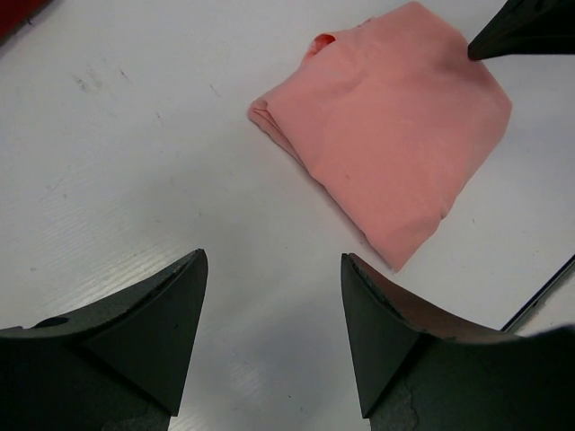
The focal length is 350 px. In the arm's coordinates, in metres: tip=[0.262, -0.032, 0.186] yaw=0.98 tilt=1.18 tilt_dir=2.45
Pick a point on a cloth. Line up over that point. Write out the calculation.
Cloth: pixel (386, 112)
Spot straight below the gripper: (234, 291)
Offset right in the picture: about 0.150 m
Offset up in the picture: about 0.189 m
Picture right, in the arm's axes = (cos(yaw), sin(yaw)) = (cos(0.98), sin(0.98)) = (0.557, 0.830)
Picture up, in the arm's axes = (-sin(yaw), cos(yaw)) = (-0.830, 0.557)
Move = offset right * picture right + offset up * picture up = 0.150 * (0.557, 0.830) + 0.189 * (-0.830, 0.557) = (-0.073, 0.230) m
New position = tip + move = (0.262, -0.032) + (-0.073, 0.230) = (0.189, 0.198) m
Length of the move = sqrt((-0.073)^2 + 0.230^2) = 0.241 m
Already lined up (within 0.02 m)? 0.241 >= 0.02, so no
